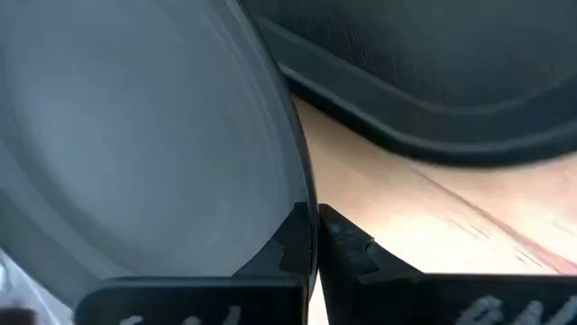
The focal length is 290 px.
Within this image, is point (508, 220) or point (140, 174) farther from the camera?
point (140, 174)

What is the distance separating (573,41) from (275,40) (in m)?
0.13

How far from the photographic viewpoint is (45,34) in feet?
0.47

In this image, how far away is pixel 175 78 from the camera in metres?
0.13

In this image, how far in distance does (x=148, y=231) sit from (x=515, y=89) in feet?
0.66

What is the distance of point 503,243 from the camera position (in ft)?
0.44

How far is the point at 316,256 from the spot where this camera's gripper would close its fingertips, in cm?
2.2

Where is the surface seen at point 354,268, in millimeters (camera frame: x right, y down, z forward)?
(14, 22, 61)

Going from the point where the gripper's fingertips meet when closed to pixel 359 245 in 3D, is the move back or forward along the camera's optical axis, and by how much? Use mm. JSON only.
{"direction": "back", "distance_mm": 38}

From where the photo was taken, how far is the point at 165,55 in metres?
0.13

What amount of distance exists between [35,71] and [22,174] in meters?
0.08

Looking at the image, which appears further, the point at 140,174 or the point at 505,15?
the point at 140,174

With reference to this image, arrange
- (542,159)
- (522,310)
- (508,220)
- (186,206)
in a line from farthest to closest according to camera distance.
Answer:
(186,206)
(508,220)
(542,159)
(522,310)

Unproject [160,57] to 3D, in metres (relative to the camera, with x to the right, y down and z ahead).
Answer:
(-0.057, -0.049, 0.132)

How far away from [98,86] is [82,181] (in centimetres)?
7.0

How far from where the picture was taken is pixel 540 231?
0.13 meters

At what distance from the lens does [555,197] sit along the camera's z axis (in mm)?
121

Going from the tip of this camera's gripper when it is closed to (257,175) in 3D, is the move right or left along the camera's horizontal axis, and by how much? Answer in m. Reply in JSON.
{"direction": "left", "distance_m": 0.024}

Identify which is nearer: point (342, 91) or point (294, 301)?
point (294, 301)

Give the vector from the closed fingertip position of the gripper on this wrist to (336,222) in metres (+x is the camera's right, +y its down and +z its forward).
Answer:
(0.004, -0.001, -0.023)

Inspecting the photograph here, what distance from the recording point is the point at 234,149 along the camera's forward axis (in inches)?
5.38

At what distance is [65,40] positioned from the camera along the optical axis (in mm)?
143

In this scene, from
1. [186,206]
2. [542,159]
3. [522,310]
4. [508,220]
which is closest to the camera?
[522,310]

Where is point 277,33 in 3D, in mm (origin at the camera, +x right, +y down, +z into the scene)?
(-5, -75, 167)

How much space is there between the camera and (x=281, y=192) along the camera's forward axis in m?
0.13

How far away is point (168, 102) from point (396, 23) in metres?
0.12

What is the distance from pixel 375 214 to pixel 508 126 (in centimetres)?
7.6
